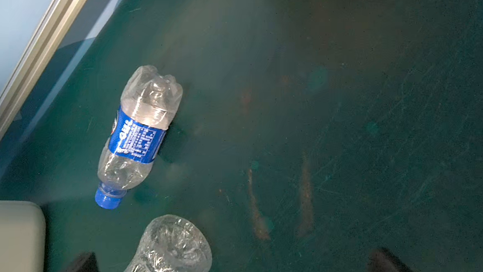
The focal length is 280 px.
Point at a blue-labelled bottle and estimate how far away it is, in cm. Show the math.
Position in the image: (153, 93)
Edge pixels: (103, 207), (161, 75)
Size in the image = sqrt((161 - 103)^2 + (207 - 75)^2) = 144 px
Actual size: about 15.6 cm
Distance from the camera = focal length * actual size / size in the image = 280 * 15.6 / 144 = 30.3 cm
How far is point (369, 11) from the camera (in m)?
0.21
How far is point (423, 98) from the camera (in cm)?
17.9
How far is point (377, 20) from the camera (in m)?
0.20
